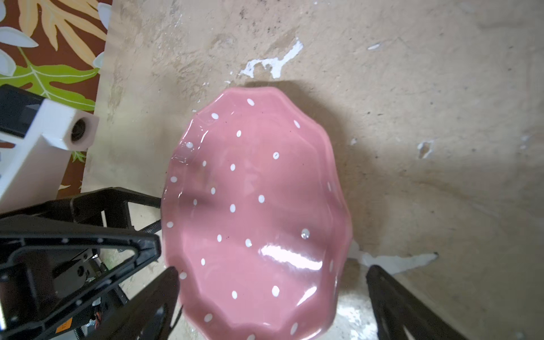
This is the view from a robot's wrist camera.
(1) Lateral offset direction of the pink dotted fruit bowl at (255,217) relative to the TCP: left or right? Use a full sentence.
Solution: Aligning the TCP with the pink dotted fruit bowl at (255,217) requires a shift to the left.
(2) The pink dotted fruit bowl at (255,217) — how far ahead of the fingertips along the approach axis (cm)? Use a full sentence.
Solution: In the gripper's forward direction, the gap from the tips to the pink dotted fruit bowl at (255,217) measures 5.9cm.
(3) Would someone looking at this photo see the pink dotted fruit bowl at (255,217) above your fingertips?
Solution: Yes.
